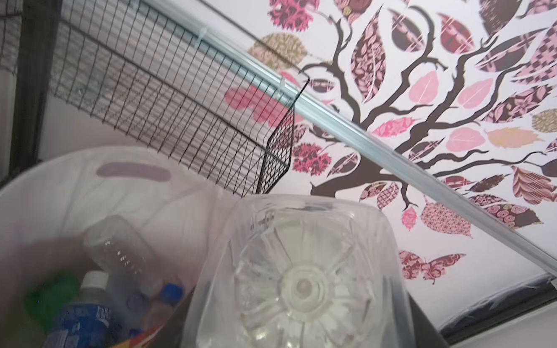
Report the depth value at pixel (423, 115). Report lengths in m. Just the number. 0.483
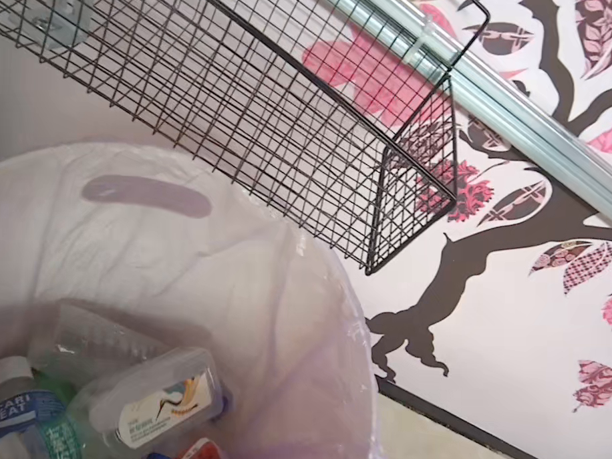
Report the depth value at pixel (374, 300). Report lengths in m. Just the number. 0.629
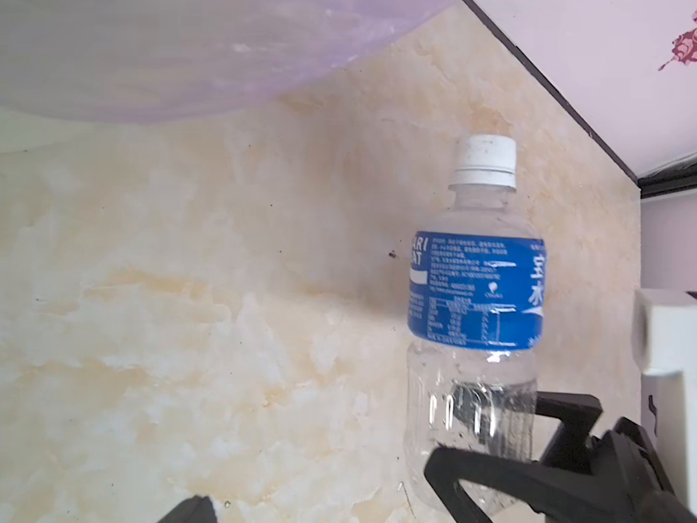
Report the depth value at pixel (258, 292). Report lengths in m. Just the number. 0.316
